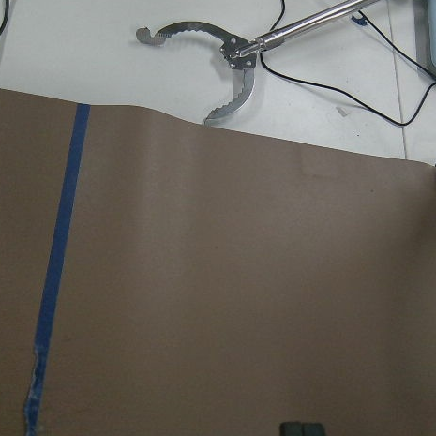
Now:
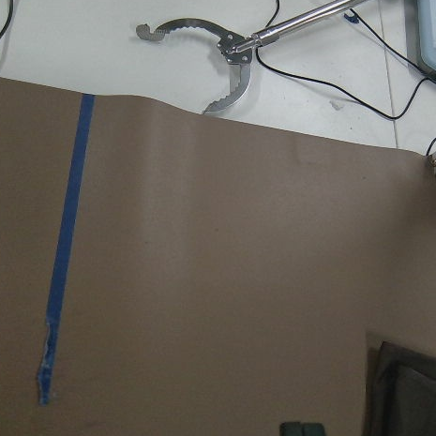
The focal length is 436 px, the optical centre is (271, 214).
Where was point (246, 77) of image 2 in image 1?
[249, 82]
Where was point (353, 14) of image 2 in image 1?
[361, 16]
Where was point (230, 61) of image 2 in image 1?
[233, 66]
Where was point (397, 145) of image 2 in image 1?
[405, 153]
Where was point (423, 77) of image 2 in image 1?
[433, 81]
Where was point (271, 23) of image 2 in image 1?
[276, 26]
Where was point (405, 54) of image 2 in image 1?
[414, 58]
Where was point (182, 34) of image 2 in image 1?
[184, 37]
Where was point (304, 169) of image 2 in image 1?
[309, 182]
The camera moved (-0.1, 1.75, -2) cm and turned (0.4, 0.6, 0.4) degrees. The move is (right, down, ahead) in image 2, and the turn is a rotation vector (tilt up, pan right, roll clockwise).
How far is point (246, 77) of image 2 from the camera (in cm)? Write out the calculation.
Match in image 1: (249, 82)
Lens distortion: small
With the camera's turn undone = (249, 82) rotated by (-0.4, -0.6, -0.4) degrees = (244, 85)
Parallax in y = 85 − 77 = 8 px, too small to triangulate
Depth ≈ 56.5 cm
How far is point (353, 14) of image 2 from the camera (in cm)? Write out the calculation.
Match in image 1: (361, 16)
Lens distortion: small
With the camera's turn undone = (361, 16) rotated by (-0.4, -0.6, -0.4) degrees = (355, 19)
Parallax in y = 19 − 14 = 5 px, too small to triangulate
Depth ≈ 69.9 cm
